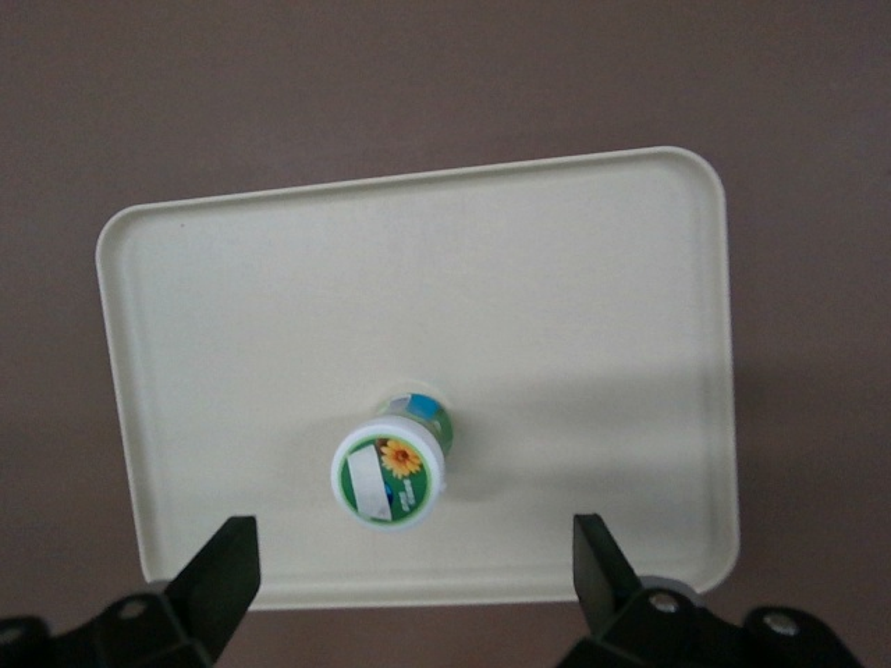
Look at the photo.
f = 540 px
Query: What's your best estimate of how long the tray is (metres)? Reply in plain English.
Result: 0.391 metres.
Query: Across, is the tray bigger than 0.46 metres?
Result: No
